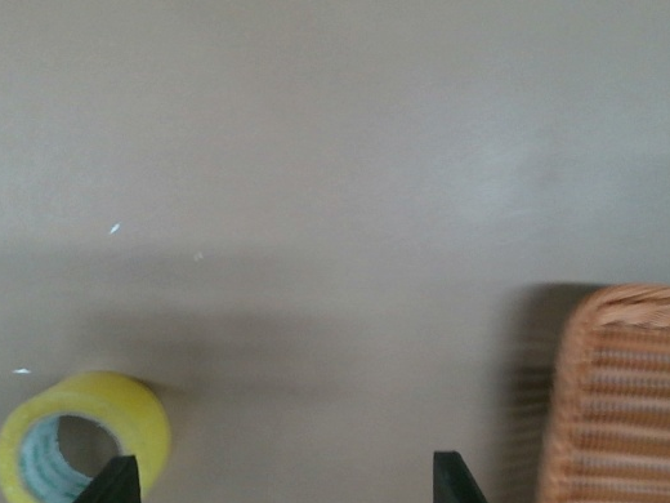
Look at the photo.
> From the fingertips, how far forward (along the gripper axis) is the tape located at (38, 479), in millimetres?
173mm
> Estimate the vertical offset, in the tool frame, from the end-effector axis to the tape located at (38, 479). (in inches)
3.9in down
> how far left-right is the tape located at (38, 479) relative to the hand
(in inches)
7.3in left
